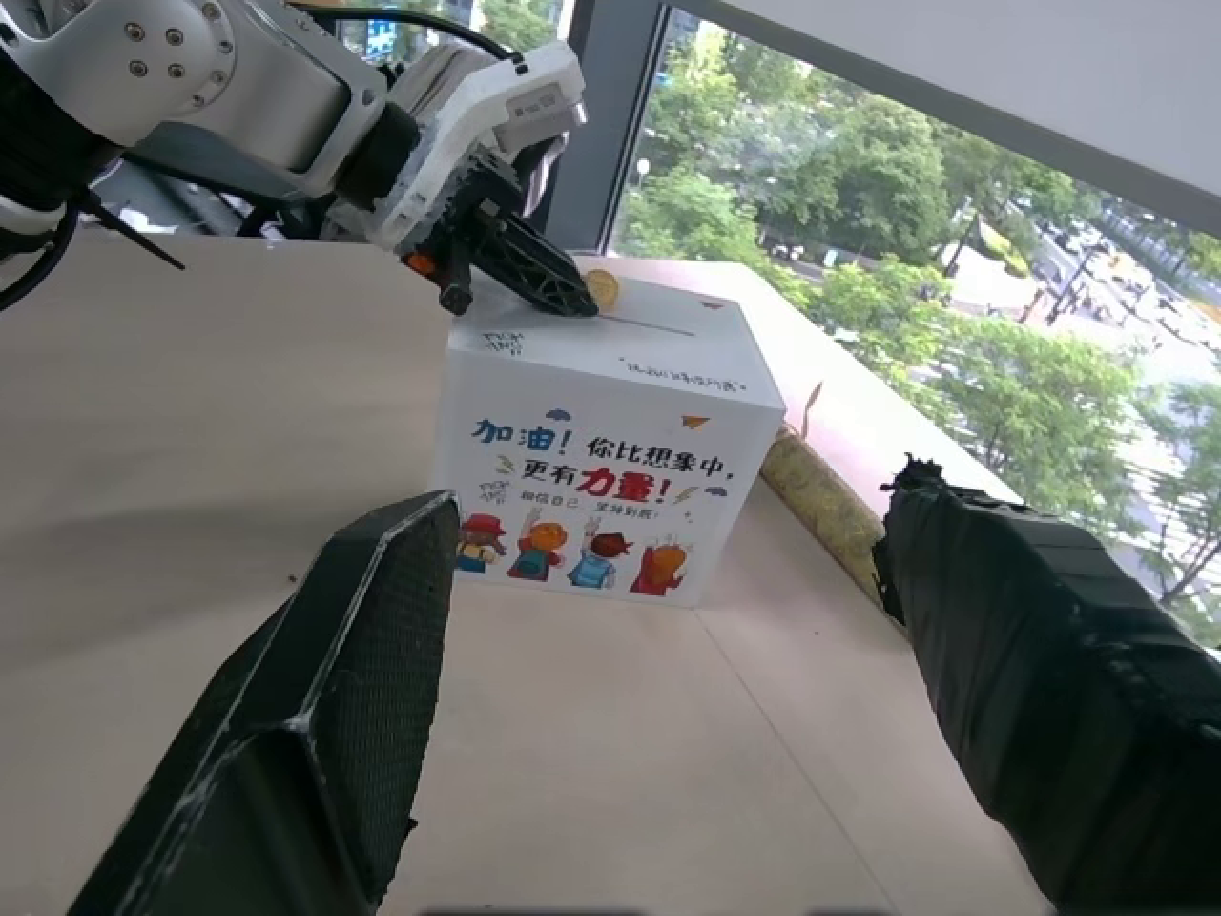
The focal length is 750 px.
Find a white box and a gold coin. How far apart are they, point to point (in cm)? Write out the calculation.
White box: pixel (603, 439), depth ≈ 38.0 cm
Gold coin: pixel (603, 287), depth ≈ 41.5 cm
Gap across the image ≈ 8.5 cm
Depth gap = 41.5 - 38.0 = 3.5 cm
Total distance = √(gap across the image² + depth gap²) = √(8.5² + 3.5²) = 9.2 cm
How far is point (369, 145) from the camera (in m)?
0.323
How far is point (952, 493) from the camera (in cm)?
9.1
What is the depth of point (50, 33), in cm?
25.5
